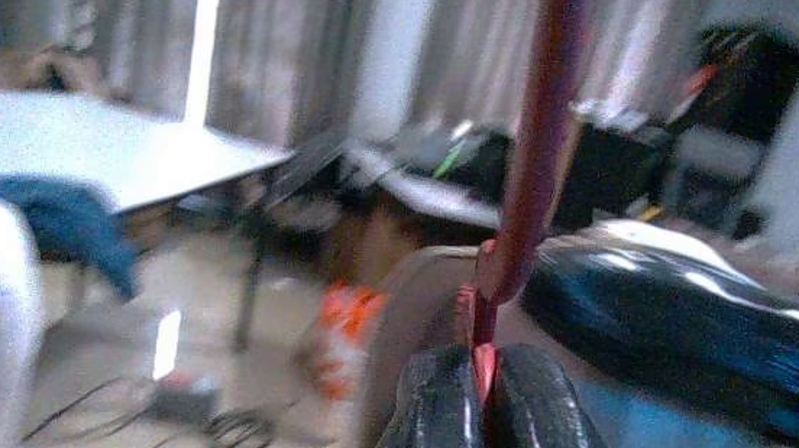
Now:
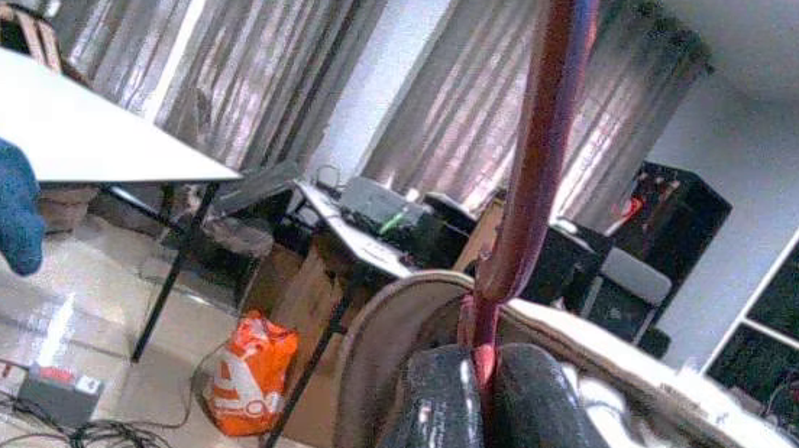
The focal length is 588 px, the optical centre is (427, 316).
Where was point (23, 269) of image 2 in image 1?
[125, 292]
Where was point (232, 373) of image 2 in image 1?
[331, 344]
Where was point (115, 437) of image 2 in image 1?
[243, 424]
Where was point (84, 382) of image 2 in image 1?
[205, 381]
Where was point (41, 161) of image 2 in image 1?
[111, 191]
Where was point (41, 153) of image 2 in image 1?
[110, 184]
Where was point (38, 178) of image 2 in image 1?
[113, 208]
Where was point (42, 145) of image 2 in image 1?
[109, 175]
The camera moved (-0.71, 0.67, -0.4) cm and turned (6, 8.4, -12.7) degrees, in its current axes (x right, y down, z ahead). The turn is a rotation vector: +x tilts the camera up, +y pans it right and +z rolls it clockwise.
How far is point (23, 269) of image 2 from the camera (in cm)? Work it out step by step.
Same point in image 1: (125, 292)
Lens distortion: small
Without the rotation = (125, 292) rotated by (-6, -8.4, 12.7) degrees = (16, 272)
Shift in x = 16 - 23 = -7 px, too small to triangulate
Depth by eye ≈ 75.3 cm
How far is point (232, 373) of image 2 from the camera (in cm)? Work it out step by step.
Same point in image 1: (331, 344)
Lens distortion: small
Without the rotation = (331, 344) rotated by (-6, -8.4, 12.7) degrees = (228, 375)
Shift in x = 228 - 232 = -4 px, too small to triangulate
Depth by eye ≈ 166.7 cm
